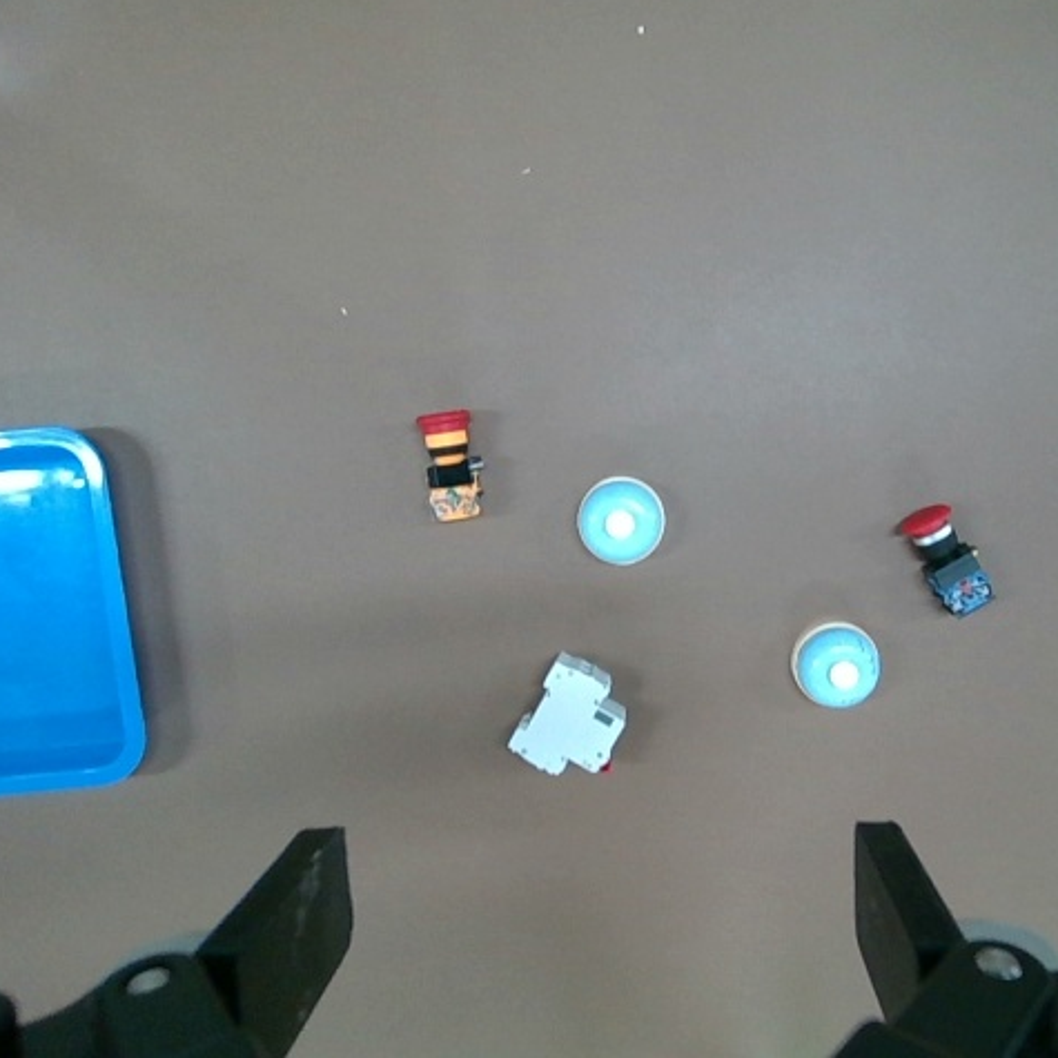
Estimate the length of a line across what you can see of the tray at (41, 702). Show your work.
Real span ≈ 26.5 cm
Edge pixels: (42, 428), (42, 789)
Span in pixels = 789 − 428 = 361 px
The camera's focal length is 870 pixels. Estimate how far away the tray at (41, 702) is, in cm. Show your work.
Distance from the camera = focal length × real span ÷ span in pixels = 870 × 26.5 ÷ 361 = 63.9 cm
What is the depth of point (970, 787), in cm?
66.5
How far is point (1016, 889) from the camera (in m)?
0.673
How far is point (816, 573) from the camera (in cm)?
64.9
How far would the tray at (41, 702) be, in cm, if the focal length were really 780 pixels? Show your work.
Distance from the camera = focal length × real span ÷ span in pixels = 780 × 26.5 ÷ 361 = 57.3 cm
